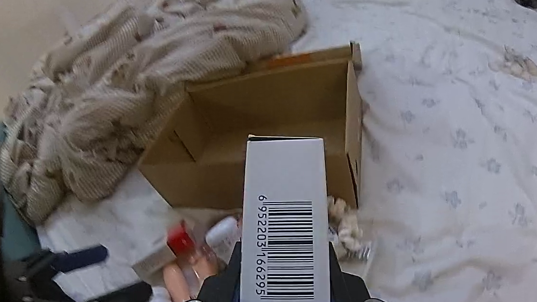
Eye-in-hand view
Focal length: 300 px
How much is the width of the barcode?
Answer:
15 millimetres
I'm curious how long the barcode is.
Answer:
31 millimetres
